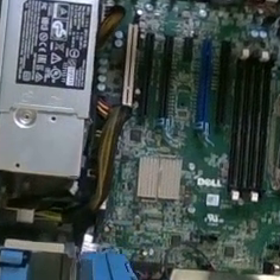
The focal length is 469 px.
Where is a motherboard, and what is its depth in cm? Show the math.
Pixel: (241, 120)
Edges: (236, 271), (241, 7)
Apparent size = sqrt((241 - 236)^2 + (271 - 7)^2) = 264 px
True size: about 28.5 cm
Depth = focal length * true size / apparent size = 469 * 28.5 / 264 = 50.6 cm
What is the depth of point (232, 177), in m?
0.496
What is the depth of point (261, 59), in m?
0.489
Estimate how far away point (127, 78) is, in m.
0.482
